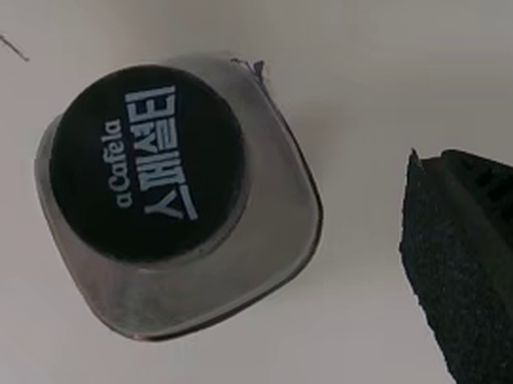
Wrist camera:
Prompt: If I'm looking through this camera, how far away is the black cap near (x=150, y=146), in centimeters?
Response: Around 14.2 centimeters

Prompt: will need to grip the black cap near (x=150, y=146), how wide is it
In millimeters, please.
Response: Around 37 millimeters

